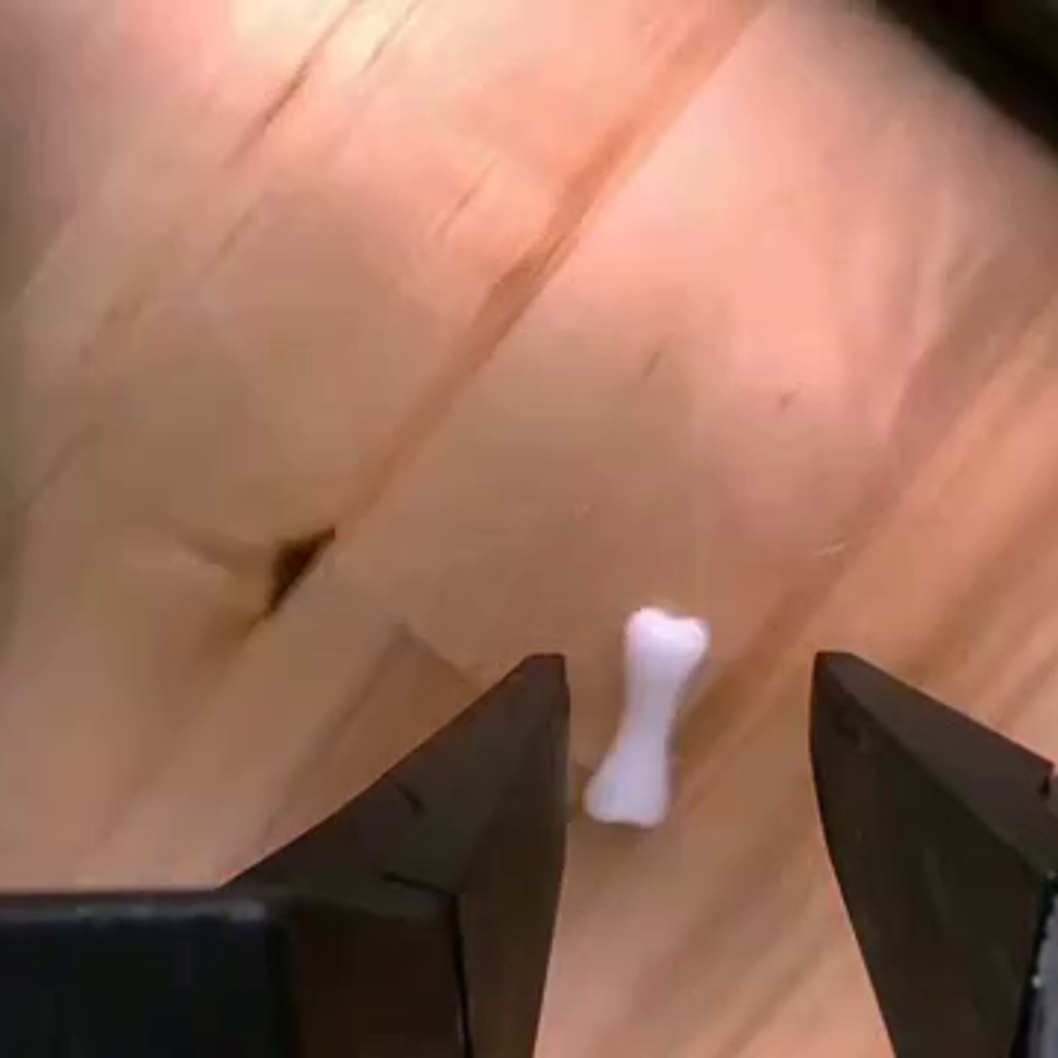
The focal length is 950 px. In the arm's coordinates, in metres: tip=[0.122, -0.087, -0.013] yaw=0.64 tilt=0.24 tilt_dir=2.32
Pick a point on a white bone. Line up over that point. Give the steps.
White bone: at (642, 715)
Going straight down, the gripper lands at: (703, 685)
Error right in the picture ≈ -0.007 m
Error up in the picture ≈ -0.003 m
Picture right, in the arm's axes = (cos(yaw), sin(yaw)) = (cos(0.64), sin(0.64)) = (0.802, 0.597)
Picture up, in the arm's axes = (-sin(yaw), cos(yaw)) = (-0.597, 0.802)
Move = error right × picture right + error up × picture up = -0.007 × (0.802, 0.597) + (-0.003) × (-0.597, 0.802) = (-0.004, -0.007) m
Goal = tip + move = (0.122, -0.087) + (-0.004, -0.007) = (0.118, -0.094) m
Length of the move = √((-0.004)² + (-0.007)²) = 0.008 m
Lined up already (within 0.02 m)? 0.008 < 0.02, so yes
